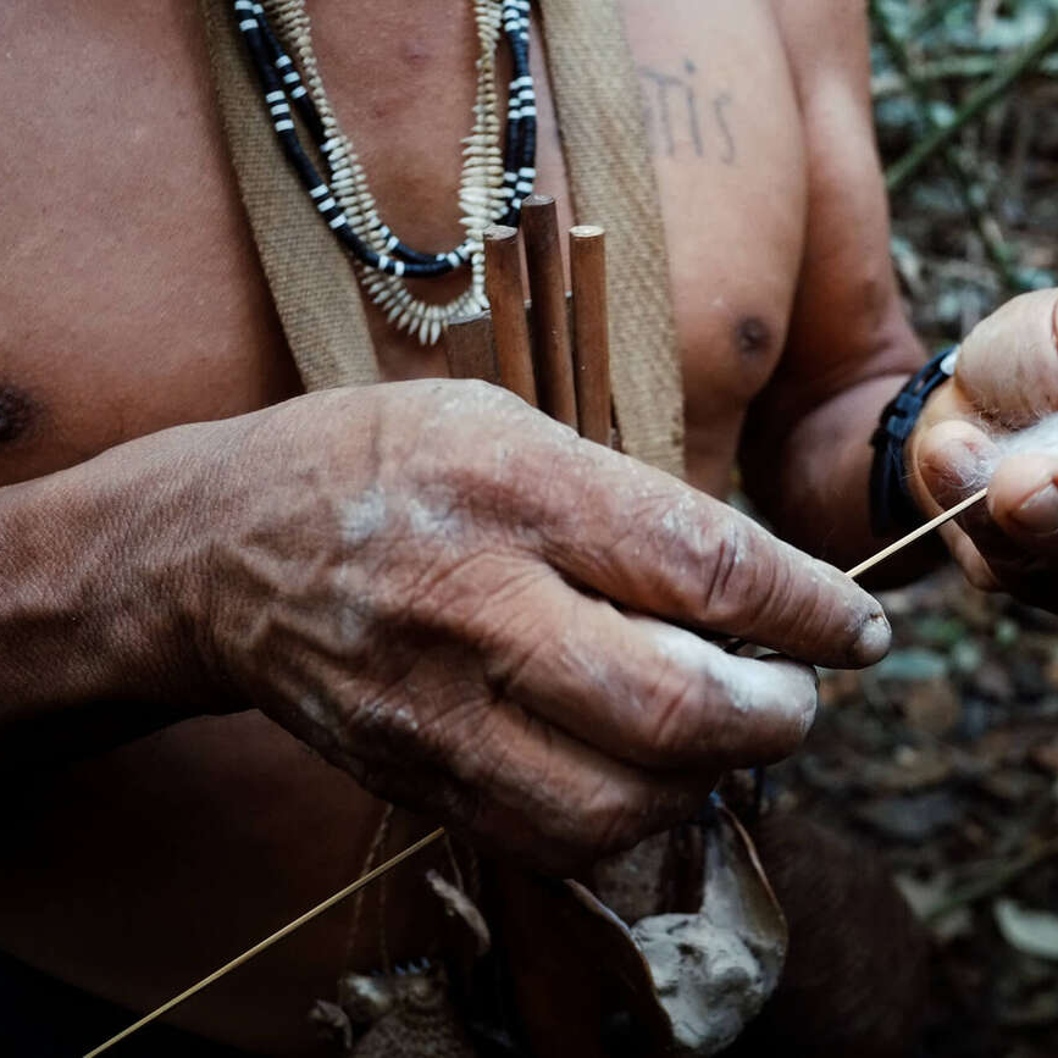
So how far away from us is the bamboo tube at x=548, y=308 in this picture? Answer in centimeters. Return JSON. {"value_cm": 47.8}
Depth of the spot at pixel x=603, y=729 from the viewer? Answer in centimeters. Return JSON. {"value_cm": 39.9}
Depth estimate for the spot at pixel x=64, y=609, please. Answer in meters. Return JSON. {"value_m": 0.446}
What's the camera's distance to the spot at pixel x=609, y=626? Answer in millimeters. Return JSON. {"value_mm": 400}
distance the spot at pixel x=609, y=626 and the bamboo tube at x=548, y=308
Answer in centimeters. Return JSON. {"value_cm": 12.2}
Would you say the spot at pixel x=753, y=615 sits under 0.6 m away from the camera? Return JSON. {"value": true}
